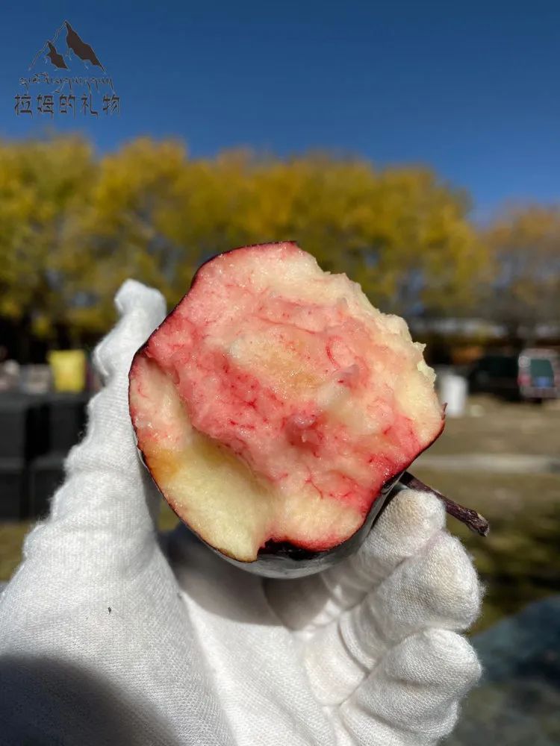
Prompt: Could you work out the distance between the halved apple at (279, 408) and the apple stem at (450, 506)? Tell me briefly.
Response: Around 53 mm.

Prompt: Please compute the straight-line distance between the spot at (261, 301) and the spot at (86, 576). Tell me briefly.
Response: About 77 mm apart.

Prompt: Estimate how far from the lens the halved apple at (279, 408) is. Tell me briefly.
Response: It's about 167 mm away.

Prompt: How far is the apple stem from where the picture was taken? Tell me briefly.
Response: 187 mm, roughly.

Prompt: farther from camera: the spot at (352, 632) or the spot at (86, 576)? Tell me briefly.
Response: The spot at (352, 632) is further away.

Prompt: How much distance separates the camera from the spot at (261, 301)? Tell me briefly.
Response: Approximately 180 mm.

Prompt: depth from camera for the spot at (278, 434)
Tell me briefly.
Response: Maybe 167 mm.

